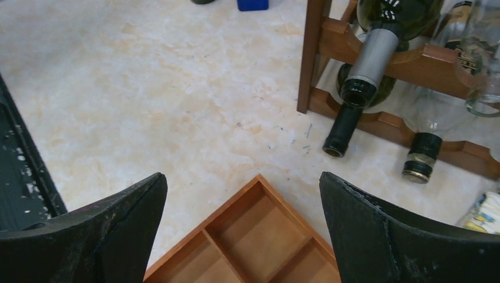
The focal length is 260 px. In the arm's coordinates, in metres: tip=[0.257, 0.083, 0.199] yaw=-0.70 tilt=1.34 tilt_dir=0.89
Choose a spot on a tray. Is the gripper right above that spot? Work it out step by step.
Tray: pixel (254, 244)
Spot straight below the gripper: (258, 228)
Gap right in the picture ~ -0.006 m
Gap up in the picture ~ -0.018 m
Picture right, in the arm's axes = (cos(yaw), sin(yaw)) = (cos(-0.70), sin(-0.70)) = (0.765, -0.644)
Picture up, in the arm's axes = (-sin(yaw), cos(yaw)) = (0.644, 0.765)
Move = gap right * picture right + gap up * picture up = -0.006 * (0.765, -0.644) + (-0.018) * (0.644, 0.765) = (-0.016, -0.010) m
Target = tip + move = (0.257, 0.083) + (-0.016, -0.010) = (0.241, 0.073) m
Distance to move = sqrt((-0.016)**2 + (-0.010)**2) = 0.019 m
Lined up (within 0.02 m)? 0.019 < 0.02, so yes
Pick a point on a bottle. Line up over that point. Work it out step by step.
Bottle: pixel (434, 114)
Spot straight below the gripper: (258, 228)
Gap right in the picture ~ 0.215 m
Gap up in the picture ~ 0.117 m
Picture right, in the arm's axes = (cos(yaw), sin(yaw)) = (cos(-0.70), sin(-0.70)) = (0.765, -0.644)
Picture up, in the arm's axes = (-sin(yaw), cos(yaw)) = (0.644, 0.765)
Move = gap right * picture right + gap up * picture up = 0.215 * (0.765, -0.644) + 0.117 * (0.644, 0.765) = (0.240, -0.049) m
Target = tip + move = (0.257, 0.083) + (0.240, -0.049) = (0.497, 0.034) m
Distance to move = sqrt(0.240**2 + (-0.049)**2) = 0.245 m
Lined up already (within 0.02 m)? 0.245 >= 0.02, so no
